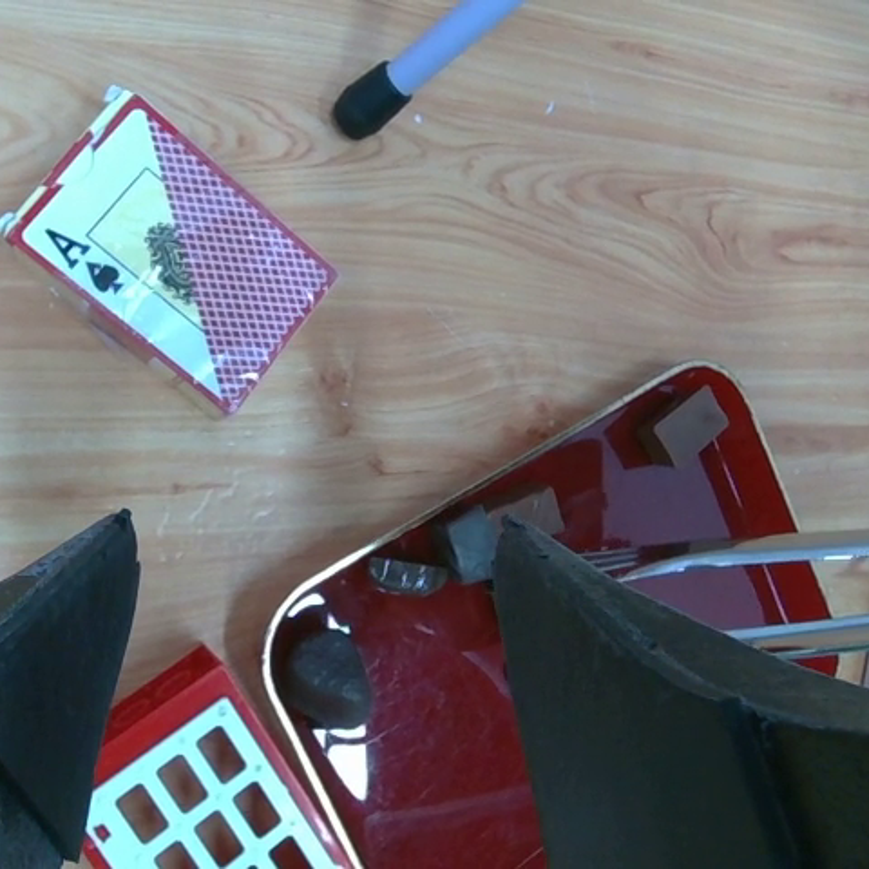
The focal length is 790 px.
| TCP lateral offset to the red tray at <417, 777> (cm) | right by 3.7 |
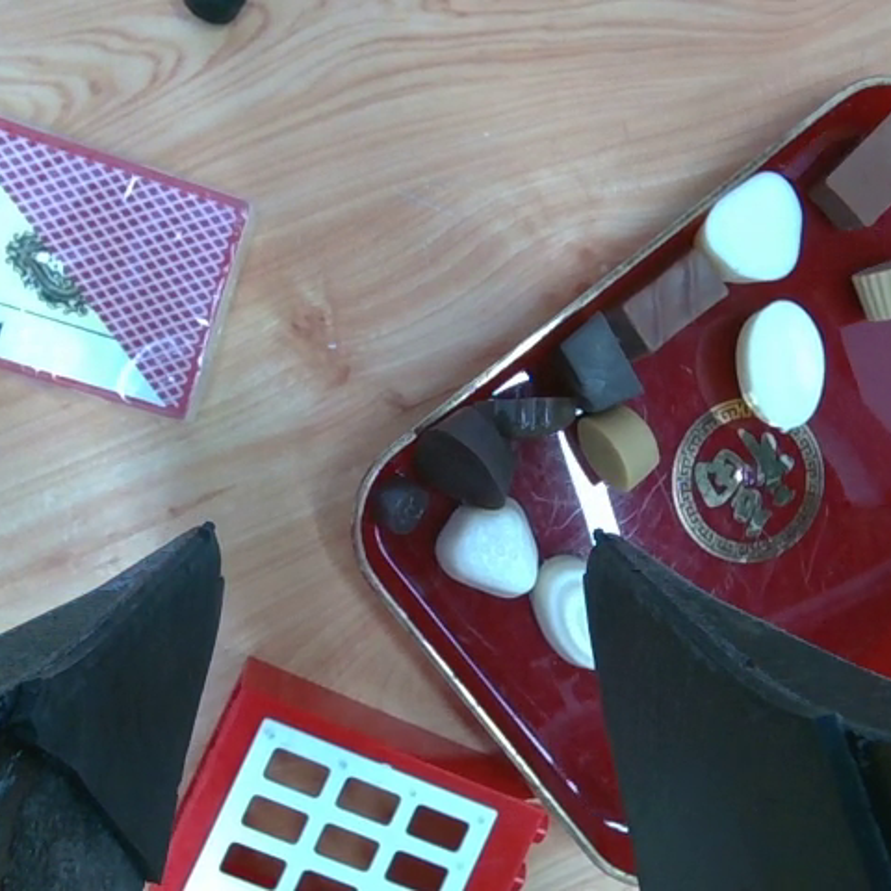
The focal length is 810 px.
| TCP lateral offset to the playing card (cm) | left by 9.6 |
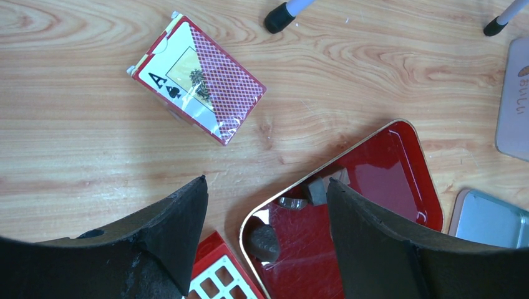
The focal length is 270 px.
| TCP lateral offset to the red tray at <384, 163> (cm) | right by 13.7 |
